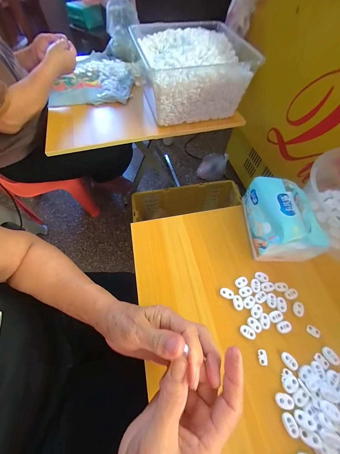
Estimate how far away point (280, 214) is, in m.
0.267
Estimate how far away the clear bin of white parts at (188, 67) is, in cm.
52.4
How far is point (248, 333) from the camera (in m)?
0.261
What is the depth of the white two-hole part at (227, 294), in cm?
29.2
